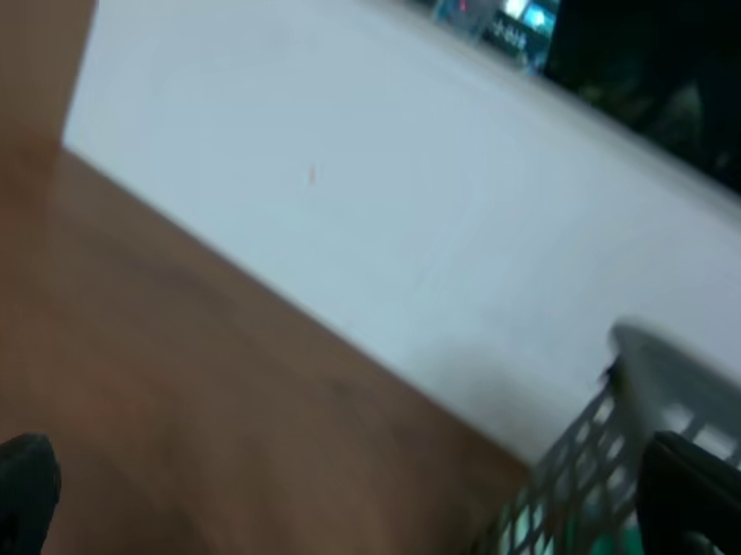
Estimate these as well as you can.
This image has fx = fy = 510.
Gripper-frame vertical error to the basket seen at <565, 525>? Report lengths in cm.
down: 18.8
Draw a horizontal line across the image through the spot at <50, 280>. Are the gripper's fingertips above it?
no
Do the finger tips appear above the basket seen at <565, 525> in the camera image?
yes
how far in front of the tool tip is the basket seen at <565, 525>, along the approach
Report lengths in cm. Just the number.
13.7
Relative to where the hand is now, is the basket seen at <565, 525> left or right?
right
